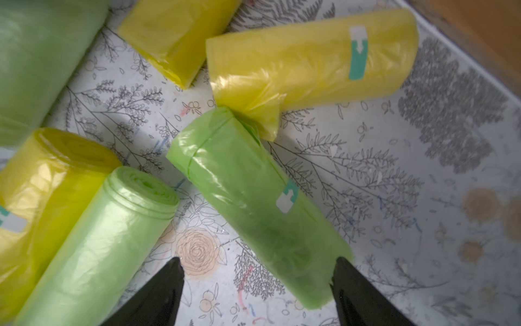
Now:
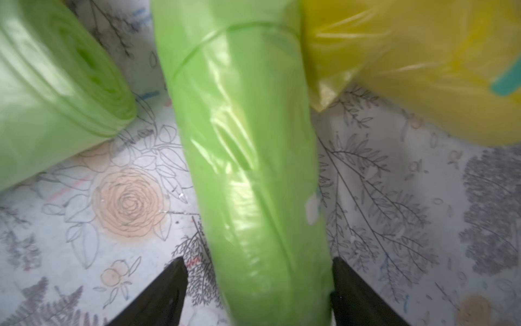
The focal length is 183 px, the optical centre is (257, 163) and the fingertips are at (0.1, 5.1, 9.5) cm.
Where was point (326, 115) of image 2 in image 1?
[284, 134]
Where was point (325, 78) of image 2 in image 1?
[265, 123]
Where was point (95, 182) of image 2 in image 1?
[173, 249]
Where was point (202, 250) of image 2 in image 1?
[251, 259]
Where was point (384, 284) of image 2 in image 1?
[391, 219]
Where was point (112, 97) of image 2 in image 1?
[166, 197]
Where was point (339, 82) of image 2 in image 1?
[274, 121]
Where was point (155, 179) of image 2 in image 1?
[204, 229]
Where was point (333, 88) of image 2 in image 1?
[273, 125]
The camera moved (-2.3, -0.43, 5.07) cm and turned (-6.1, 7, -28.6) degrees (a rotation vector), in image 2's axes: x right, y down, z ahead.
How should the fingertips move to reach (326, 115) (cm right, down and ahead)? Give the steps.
Same point in image 1: (284, 134)
Lens distortion: small
With the camera's turn undone = (284, 134) rotated by (6.1, -7, 28.6) degrees = (278, 126)
Shift in x = 278 − 326 = -48 px
Pixels from centre = 278 − 257 = 21 px
Depth = (focal length × move right − pixels from centre × move ahead) ÷ shift = (183 × (-2.3) − 21 × 5.07) ÷ (-48) = (-420.9 − 106.47) ÷ (-48) = -527.37 ÷ (-48) = 11.0 cm
Right of the camera ≈ 4.1 cm
Down from the camera ≈ -2.7 cm
Offset = (right, down, depth) − fingertips = (4.1, -2.7, 11.0) − (0.1, 5.1, 9.5) = (4.0, -7.8, 1.5) cm
Is that point where the fingertips would close? no
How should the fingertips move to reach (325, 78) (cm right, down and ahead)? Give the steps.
Same point in image 1: (265, 123)
Lens distortion: small
With the camera's turn undone = (265, 123) rotated by (6.1, -7, 28.6) degrees = (267, 107)
Shift in x = 267 − 325 = -58 px
Pixels from centre = 267 − 257 = 10 px
Depth = (focal length × move right − pixels from centre × move ahead) ÷ shift = (183 × (-2.3) − 10 × 5.07) ÷ (-58) = (-420.9 − 50.7) ÷ (-58) = -471.6 ÷ (-58) = 8.1 cm
Right of the camera ≈ 3.0 cm
Down from the camera ≈ -3.5 cm
Offset = (right, down, depth) − fingertips = (3.0, -3.5, 8.1) − (0.1, 5.1, 9.5) = (2.9, -8.6, -1.4) cm
Is that point where the fingertips would close? no
